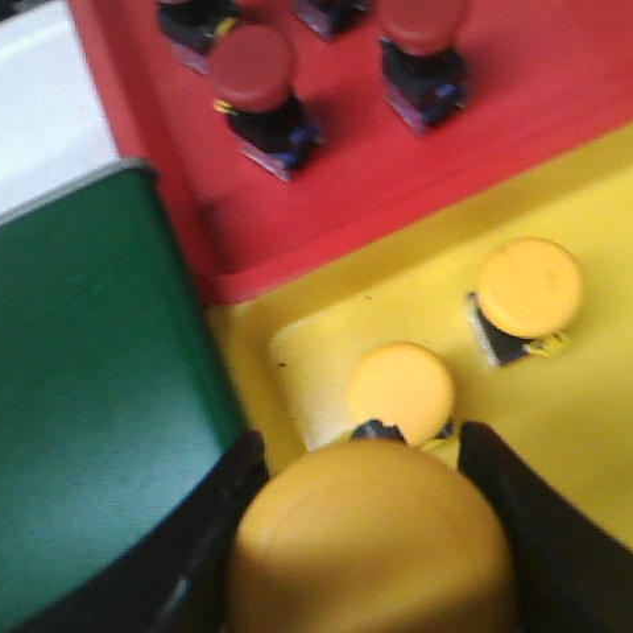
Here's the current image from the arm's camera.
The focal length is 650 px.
When pixel columns are numbered from the right, which object has the smaller column index, the yellow button at (529,290) or the red cap at (251,62)? The yellow button
Looking from the camera, on which side of the yellow button at (529,290) would you fail to find the red cap at (251,62), left or right? Right
